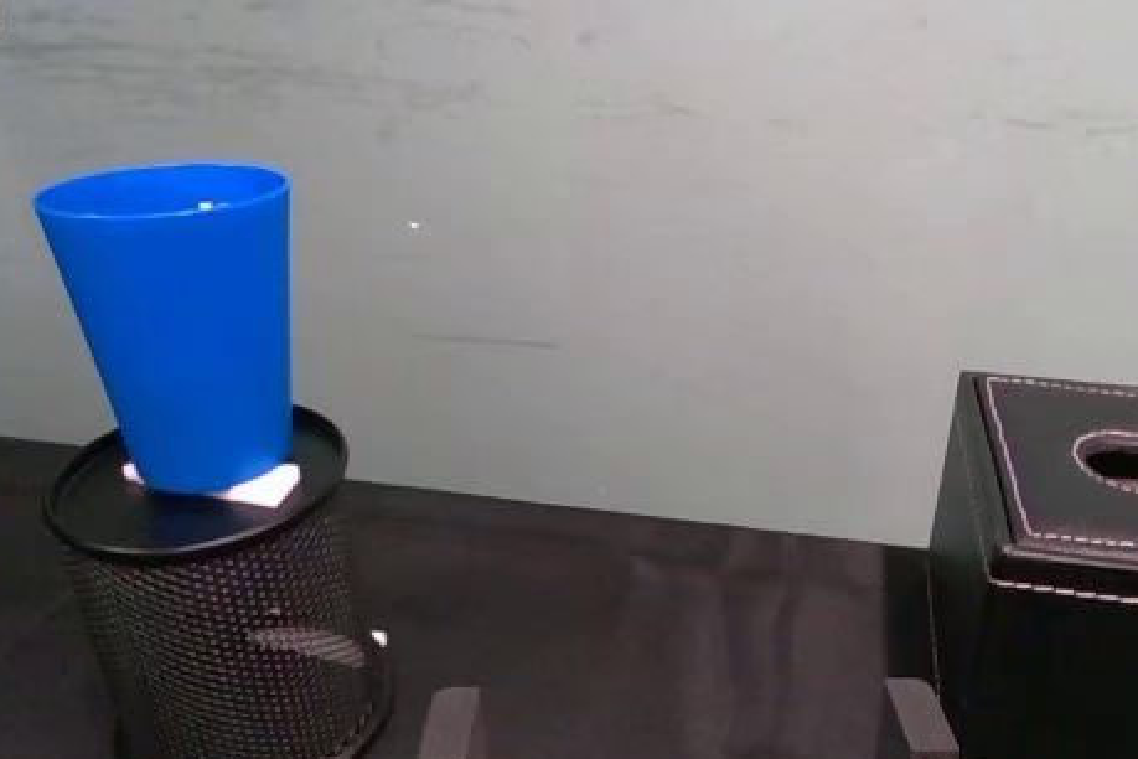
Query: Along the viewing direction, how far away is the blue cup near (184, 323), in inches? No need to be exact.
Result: 10 in
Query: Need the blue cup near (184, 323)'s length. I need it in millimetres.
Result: 93 mm
